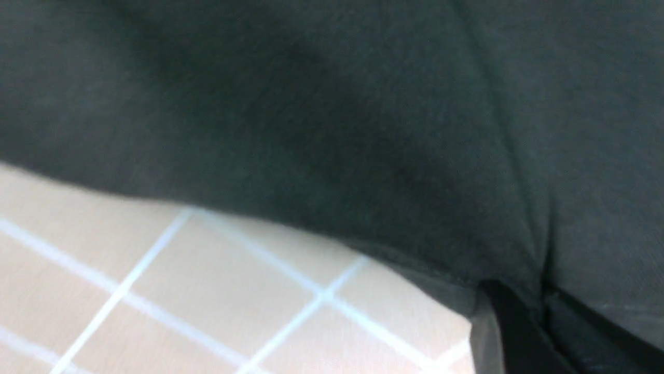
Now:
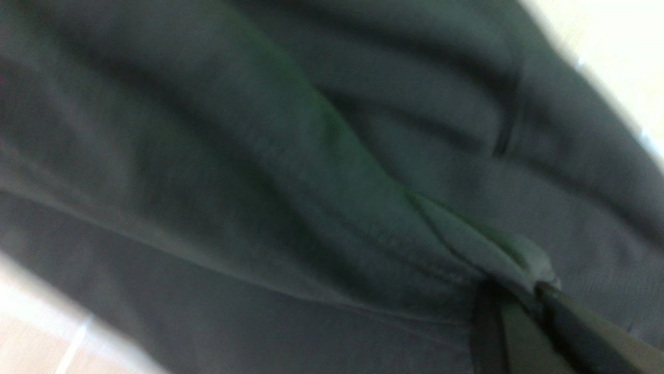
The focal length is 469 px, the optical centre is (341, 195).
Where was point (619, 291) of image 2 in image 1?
out of view
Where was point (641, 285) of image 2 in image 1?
out of view
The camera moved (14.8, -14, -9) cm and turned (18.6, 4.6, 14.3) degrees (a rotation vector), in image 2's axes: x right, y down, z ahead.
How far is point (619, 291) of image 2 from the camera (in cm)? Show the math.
Match in image 1: out of view, so can't triangulate
Depth ≈ 21.0 cm
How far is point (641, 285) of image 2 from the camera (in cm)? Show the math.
Match in image 1: out of view, so can't triangulate
Depth ≈ 21.1 cm
